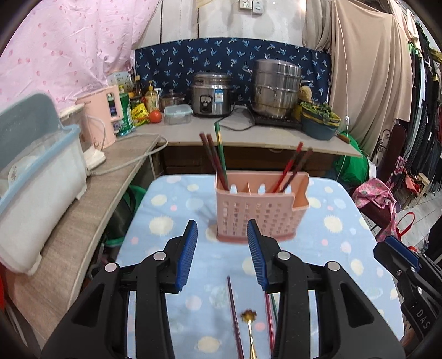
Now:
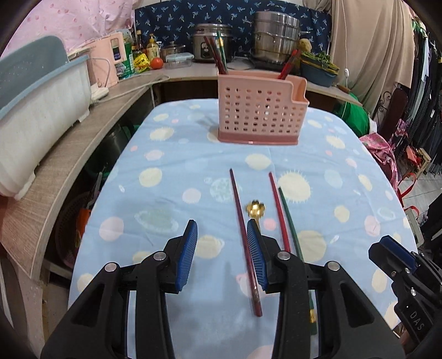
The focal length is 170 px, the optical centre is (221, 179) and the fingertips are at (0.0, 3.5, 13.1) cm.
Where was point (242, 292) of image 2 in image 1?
out of view
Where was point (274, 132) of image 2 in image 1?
[272, 233]
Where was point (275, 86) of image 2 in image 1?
[275, 199]
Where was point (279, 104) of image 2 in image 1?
[279, 213]
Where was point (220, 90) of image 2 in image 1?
[218, 202]
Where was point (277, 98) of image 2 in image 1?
[277, 209]
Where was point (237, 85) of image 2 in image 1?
[236, 200]
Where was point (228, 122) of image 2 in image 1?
[226, 228]
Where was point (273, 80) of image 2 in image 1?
[274, 196]
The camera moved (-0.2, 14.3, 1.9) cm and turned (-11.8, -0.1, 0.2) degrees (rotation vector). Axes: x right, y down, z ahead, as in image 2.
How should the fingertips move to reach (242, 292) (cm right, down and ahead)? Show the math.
Match in image 1: out of view, so can't triangulate
Depth ≈ 17.1 cm
Right of the camera ≈ 2.6 cm
Down from the camera ≈ 13.8 cm
From the fingertips = (right, down, depth) − fingertips = (2.6, 13.8, 17.1) − (0.0, 3.5, 13.1) = (2.6, 10.3, 4.0) cm
If I closed now, would that point be between the fingertips? no
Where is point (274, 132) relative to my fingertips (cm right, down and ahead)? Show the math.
Match in image 1: (272, 233)
Lens distortion: too large to triangulate
Depth ≈ 33.6 cm
Right of the camera ≈ 11.1 cm
Down from the camera ≈ -9.9 cm
From the fingertips = (right, down, depth) − fingertips = (11.1, -9.9, 33.6) − (0.0, 3.5, 13.1) = (11.1, -13.4, 20.5) cm
If I closed now, would that point be between the fingertips? no
